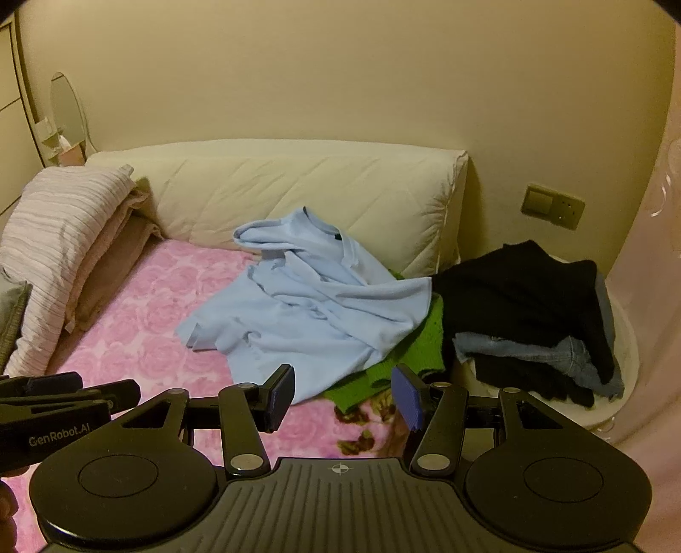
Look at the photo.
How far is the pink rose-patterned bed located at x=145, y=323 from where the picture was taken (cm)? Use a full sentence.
The distance from the camera to the pink rose-patterned bed located at x=145, y=323 is 75.0 centimetres.

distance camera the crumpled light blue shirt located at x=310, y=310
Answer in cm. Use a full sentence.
The crumpled light blue shirt located at x=310, y=310 sits 67.3 centimetres from the camera.

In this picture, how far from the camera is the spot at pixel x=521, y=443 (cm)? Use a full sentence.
Seen from the camera, the spot at pixel x=521, y=443 lies at a depth of 5.8 centimetres.

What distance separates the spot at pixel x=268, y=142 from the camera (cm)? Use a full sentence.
In camera coordinates, the spot at pixel x=268, y=142 has a depth of 76.9 centimetres.

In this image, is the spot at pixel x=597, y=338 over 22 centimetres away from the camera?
Yes

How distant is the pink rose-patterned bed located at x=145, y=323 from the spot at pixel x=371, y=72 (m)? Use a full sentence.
In the real scene, the spot at pixel x=371, y=72 and the pink rose-patterned bed located at x=145, y=323 are separated by 0.855 metres, point to point.

